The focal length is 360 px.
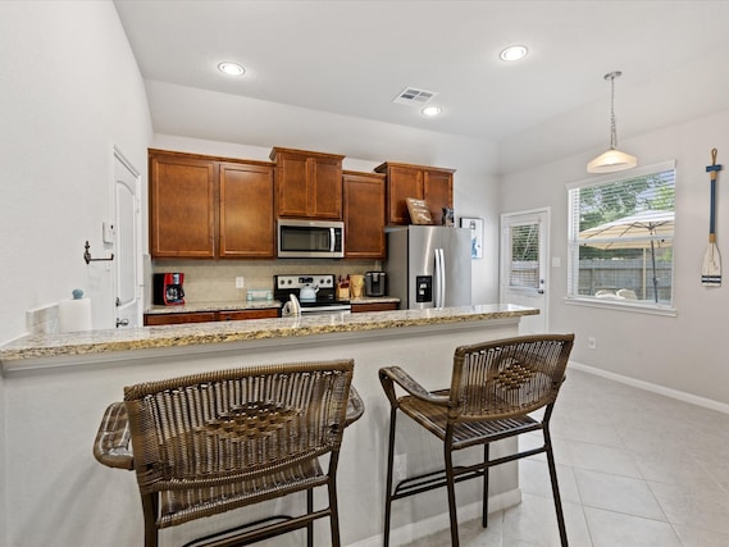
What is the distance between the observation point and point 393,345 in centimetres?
166

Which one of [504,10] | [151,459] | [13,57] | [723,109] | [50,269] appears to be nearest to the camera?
[151,459]

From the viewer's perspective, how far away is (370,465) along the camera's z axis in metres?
1.61

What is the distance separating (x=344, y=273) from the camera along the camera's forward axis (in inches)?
183

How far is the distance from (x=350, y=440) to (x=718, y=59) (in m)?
3.92

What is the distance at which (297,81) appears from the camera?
3.37 metres

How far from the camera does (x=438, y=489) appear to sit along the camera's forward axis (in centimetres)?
177

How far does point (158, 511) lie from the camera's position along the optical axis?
901 millimetres

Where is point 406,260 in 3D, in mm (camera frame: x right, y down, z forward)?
(497, -149, 4198)

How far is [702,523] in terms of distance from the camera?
5.85 feet

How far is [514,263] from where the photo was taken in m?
5.38

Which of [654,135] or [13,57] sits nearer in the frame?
[13,57]

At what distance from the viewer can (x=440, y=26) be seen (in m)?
2.57

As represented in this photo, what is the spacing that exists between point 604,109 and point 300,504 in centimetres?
434

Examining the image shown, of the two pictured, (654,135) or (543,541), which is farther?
(654,135)

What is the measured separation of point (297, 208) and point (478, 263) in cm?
291

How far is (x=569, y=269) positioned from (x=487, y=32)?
10.1ft

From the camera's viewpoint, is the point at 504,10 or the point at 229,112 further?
the point at 229,112

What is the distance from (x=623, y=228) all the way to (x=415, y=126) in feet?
8.71

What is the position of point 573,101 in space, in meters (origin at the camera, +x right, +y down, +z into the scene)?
(2.17, -1.78, 3.68)

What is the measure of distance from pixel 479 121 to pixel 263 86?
2.46m

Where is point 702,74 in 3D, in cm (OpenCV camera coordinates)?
(281, -165, 290)

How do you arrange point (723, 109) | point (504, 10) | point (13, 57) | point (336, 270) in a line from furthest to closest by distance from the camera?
1. point (336, 270)
2. point (723, 109)
3. point (504, 10)
4. point (13, 57)
